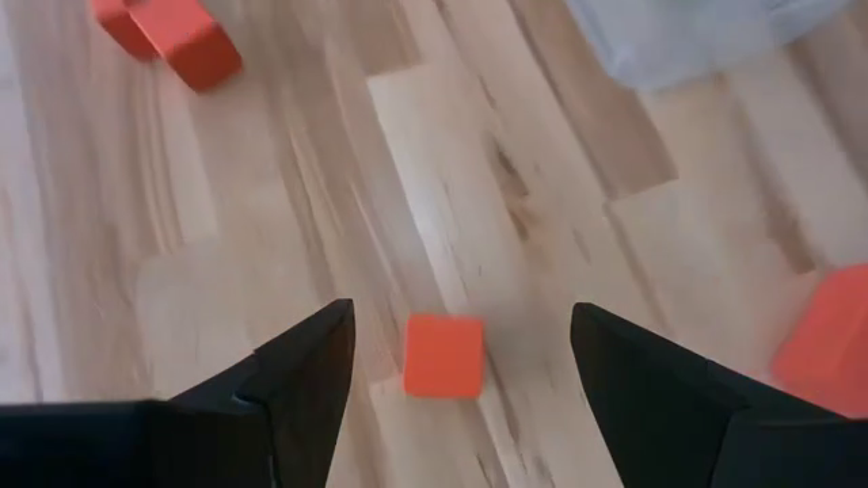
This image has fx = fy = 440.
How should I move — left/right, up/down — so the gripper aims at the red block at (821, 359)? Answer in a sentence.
Move 14.6 centimeters to the right and 4.8 centimeters down.
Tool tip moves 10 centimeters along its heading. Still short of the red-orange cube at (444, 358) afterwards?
No.
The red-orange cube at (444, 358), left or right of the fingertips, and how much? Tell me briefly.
Best guess: 0.8 centimeters to the left.
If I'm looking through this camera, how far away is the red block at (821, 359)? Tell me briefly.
Around 17.7 centimeters.
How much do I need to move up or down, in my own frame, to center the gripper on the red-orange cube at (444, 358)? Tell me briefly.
Looks like 4.1 centimeters down.
